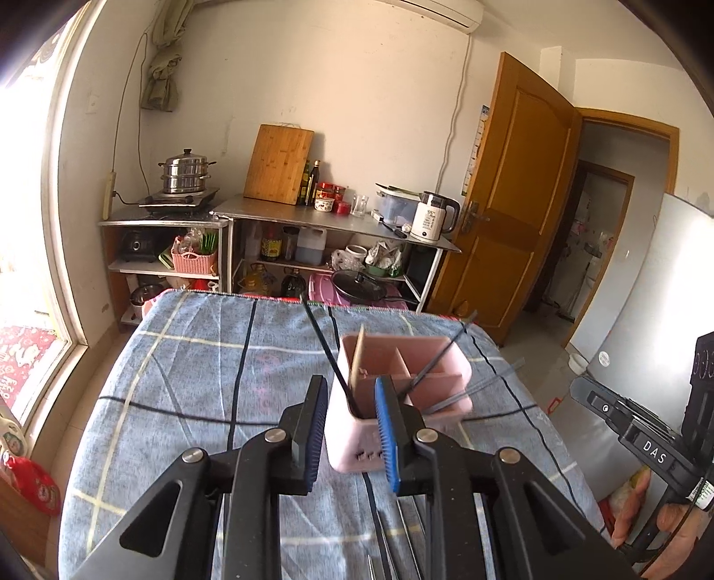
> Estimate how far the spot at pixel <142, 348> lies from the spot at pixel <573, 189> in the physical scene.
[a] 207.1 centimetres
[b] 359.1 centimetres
[b]
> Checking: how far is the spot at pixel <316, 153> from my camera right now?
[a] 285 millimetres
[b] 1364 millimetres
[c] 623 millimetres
[b]
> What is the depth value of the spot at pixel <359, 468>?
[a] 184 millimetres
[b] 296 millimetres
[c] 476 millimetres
[b]
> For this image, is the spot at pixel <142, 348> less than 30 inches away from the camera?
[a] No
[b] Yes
[b]
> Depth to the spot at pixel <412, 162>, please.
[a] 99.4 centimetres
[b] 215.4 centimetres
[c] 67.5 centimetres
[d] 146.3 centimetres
[d]
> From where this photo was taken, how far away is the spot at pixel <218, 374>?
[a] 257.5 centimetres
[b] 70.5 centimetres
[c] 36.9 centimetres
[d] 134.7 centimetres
[c]
